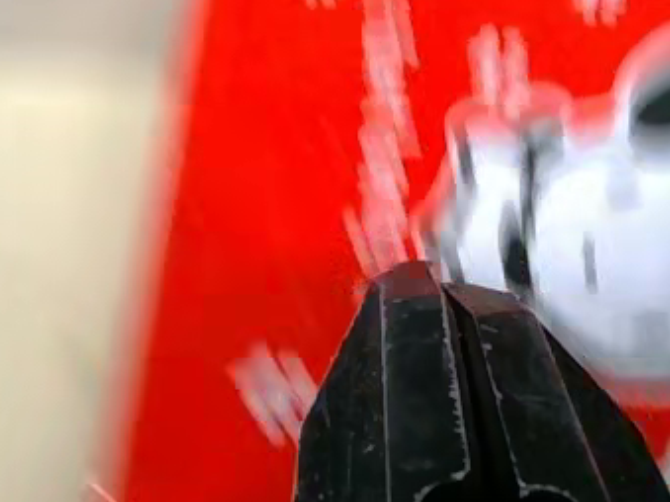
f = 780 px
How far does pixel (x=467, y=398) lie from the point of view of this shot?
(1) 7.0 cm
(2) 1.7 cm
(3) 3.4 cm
(1) 7.0 cm
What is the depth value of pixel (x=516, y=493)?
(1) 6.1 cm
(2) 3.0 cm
(1) 6.1 cm
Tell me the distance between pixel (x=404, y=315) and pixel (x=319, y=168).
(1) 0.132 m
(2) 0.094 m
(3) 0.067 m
(3) 0.067 m
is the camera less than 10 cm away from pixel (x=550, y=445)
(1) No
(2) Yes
(2) Yes
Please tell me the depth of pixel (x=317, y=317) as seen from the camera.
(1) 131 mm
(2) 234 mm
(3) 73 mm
(1) 131 mm
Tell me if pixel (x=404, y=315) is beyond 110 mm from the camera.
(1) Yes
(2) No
(2) No
